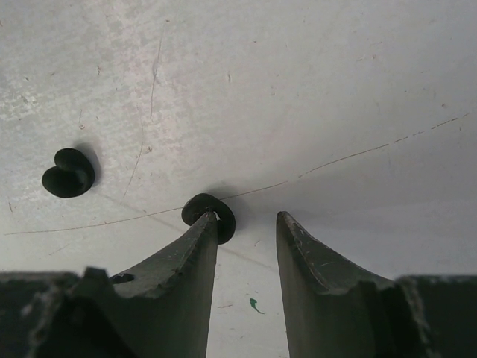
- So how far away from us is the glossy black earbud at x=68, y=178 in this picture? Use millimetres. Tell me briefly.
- From the lens, the glossy black earbud at x=68, y=178 is about 163 mm away.
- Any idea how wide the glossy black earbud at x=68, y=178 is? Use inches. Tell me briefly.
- The breadth of the glossy black earbud at x=68, y=178 is about 0.8 in.
